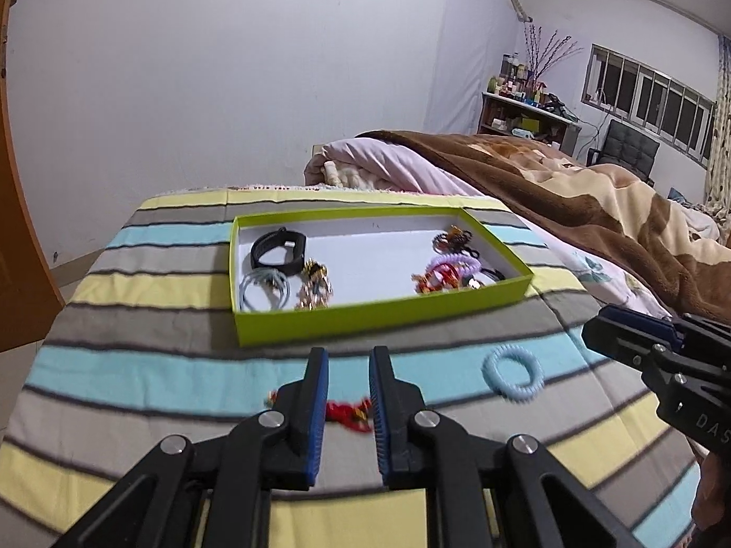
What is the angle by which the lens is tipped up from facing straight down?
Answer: 54°
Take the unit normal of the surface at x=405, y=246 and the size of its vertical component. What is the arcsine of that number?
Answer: 88°
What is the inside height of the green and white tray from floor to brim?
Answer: 3.0 centimeters
